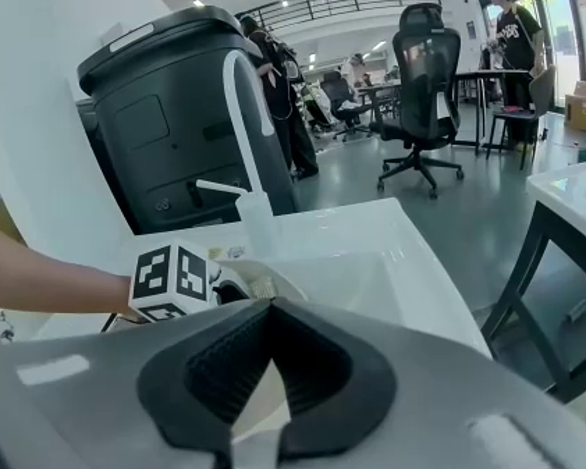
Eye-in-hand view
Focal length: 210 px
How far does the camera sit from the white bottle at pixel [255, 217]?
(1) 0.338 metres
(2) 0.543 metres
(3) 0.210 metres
1
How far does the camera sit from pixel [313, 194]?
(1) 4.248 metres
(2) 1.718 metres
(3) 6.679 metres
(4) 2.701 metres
2
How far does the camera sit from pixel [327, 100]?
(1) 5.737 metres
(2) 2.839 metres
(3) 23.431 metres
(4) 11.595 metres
2
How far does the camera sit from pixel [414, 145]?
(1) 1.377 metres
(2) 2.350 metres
1
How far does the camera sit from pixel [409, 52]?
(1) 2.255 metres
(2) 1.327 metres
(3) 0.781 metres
3
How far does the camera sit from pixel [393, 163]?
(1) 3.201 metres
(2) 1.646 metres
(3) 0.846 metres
2
